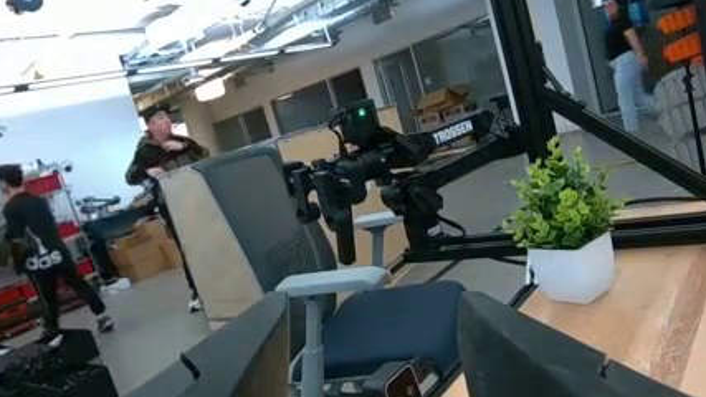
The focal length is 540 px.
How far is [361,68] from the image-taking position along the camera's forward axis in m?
5.204

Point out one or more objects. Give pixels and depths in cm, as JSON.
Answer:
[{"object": "potted plant", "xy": [566, 217], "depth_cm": 57.9}]

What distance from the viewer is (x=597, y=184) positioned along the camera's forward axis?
58.1 cm

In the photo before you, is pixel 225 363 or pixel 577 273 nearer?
pixel 225 363

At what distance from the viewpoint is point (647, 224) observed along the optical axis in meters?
0.749

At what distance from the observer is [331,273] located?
3.872 ft

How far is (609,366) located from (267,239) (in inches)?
56.82

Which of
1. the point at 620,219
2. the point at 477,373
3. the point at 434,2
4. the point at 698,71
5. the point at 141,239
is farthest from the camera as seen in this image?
the point at 141,239

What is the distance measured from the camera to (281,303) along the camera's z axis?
96 millimetres

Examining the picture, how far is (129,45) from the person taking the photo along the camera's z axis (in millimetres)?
5282

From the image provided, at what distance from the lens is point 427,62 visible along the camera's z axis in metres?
5.133

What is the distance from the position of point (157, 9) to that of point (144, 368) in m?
3.413

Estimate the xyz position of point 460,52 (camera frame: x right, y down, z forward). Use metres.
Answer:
(0.987, -1.359, 5.112)

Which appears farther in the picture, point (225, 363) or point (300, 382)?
point (300, 382)

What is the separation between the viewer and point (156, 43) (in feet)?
17.188

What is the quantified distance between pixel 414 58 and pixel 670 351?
16.094 ft

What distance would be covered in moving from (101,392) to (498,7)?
2.868 metres

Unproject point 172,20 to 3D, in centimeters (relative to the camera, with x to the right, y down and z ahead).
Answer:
(-175.7, -172.2, 514.3)
